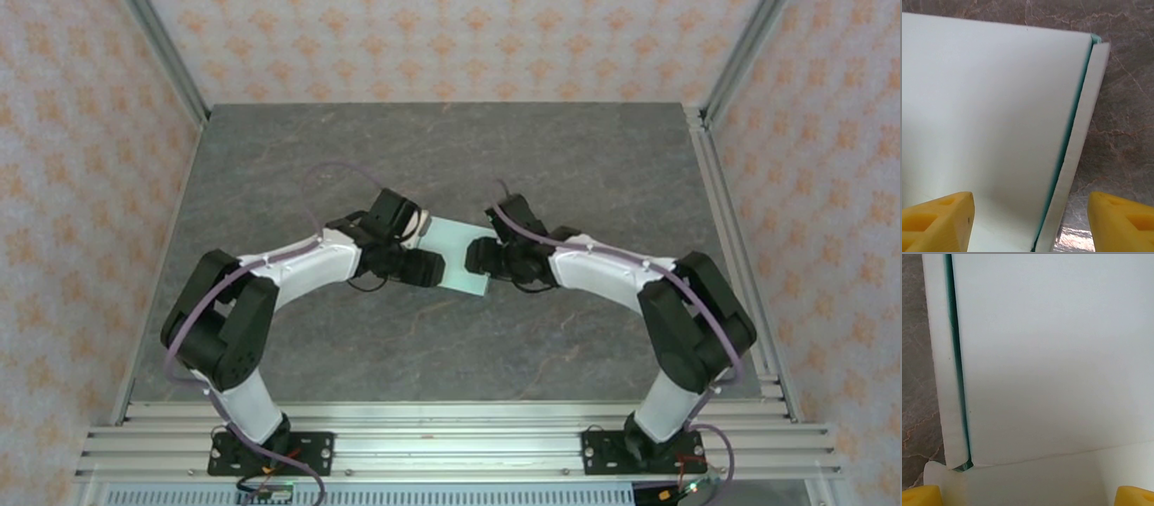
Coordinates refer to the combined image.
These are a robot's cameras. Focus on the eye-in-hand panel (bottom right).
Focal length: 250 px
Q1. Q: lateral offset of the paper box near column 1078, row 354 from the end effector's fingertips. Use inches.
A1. It's 0.7 in to the right.

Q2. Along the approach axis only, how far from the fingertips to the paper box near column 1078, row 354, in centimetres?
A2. That'd be 2.0 cm.

